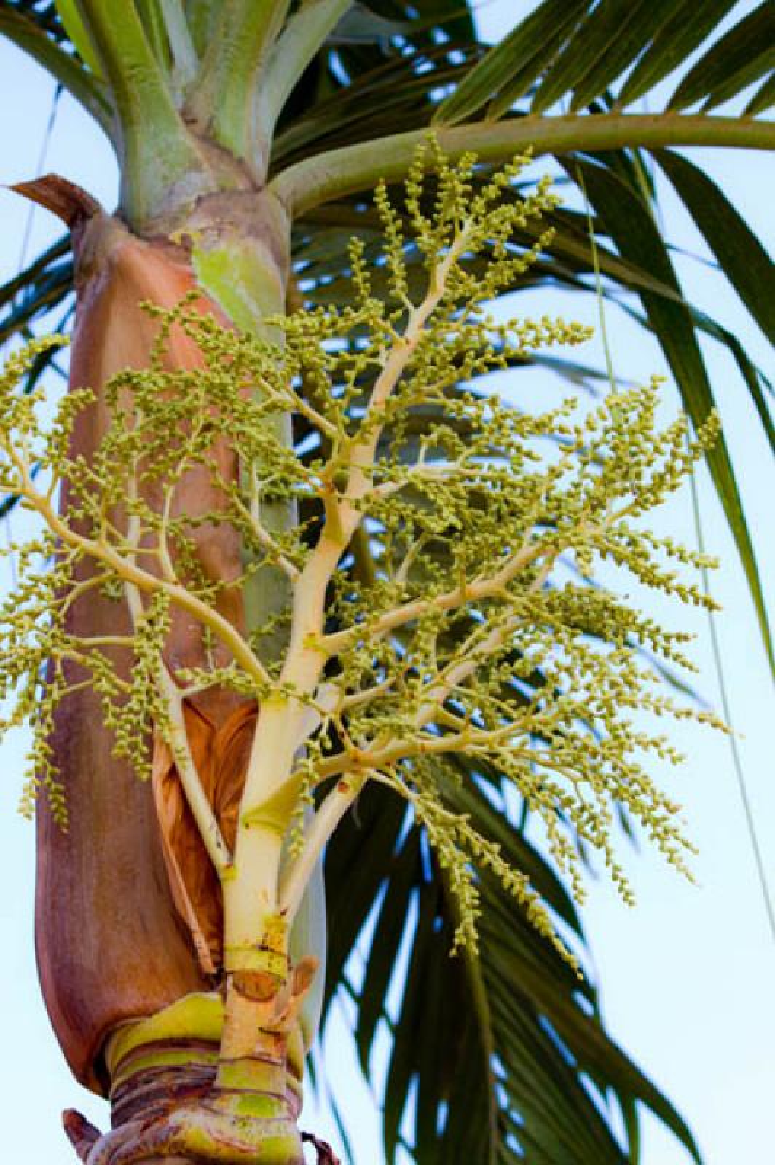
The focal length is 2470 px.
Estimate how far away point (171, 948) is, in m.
1.55
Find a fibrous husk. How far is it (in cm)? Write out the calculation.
Location: (112, 814)
Endpoints: (98, 1084), (134, 239)
Span in pixels = sqrt((134 - 98)^2 + (1084 - 239)^2) = 846 px
Actual span: about 55.0 cm
Depth = focal length * actual span / span in pixels = 2470 * 55.0 / 846 = 160.6 cm
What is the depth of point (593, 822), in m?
1.52
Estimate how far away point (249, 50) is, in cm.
204.2
